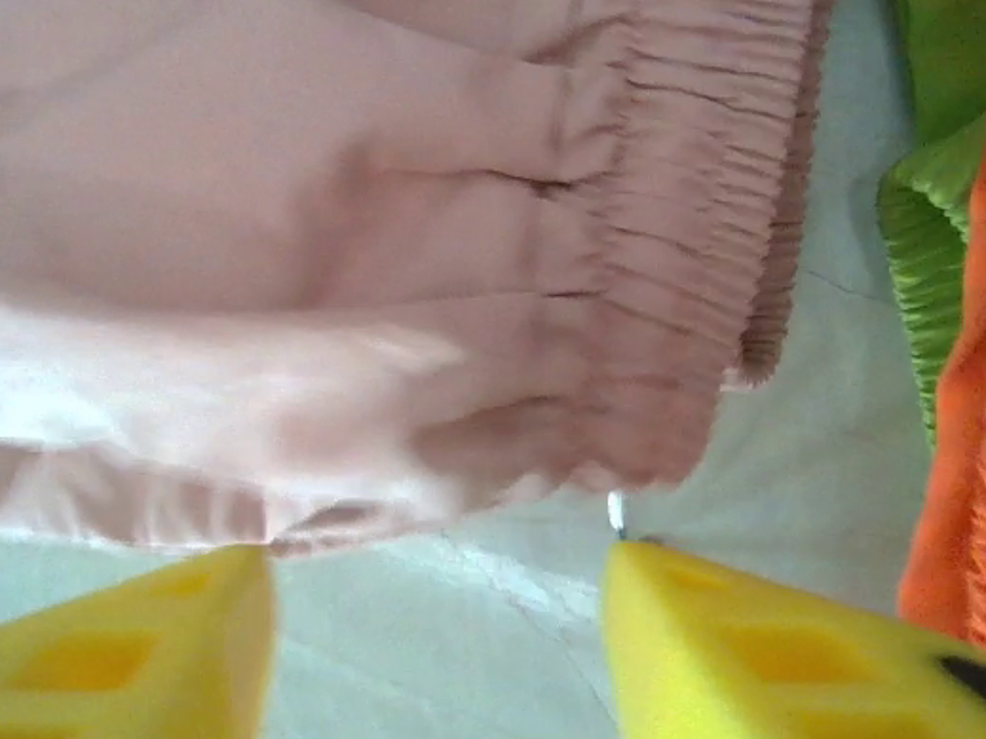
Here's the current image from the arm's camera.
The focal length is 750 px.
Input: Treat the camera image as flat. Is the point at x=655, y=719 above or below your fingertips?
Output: below
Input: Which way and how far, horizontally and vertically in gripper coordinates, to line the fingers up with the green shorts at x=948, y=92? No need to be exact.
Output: 4 in right; 2 in up
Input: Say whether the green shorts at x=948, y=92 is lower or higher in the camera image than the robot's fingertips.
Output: higher
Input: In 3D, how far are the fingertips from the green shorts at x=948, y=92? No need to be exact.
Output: ~5 in
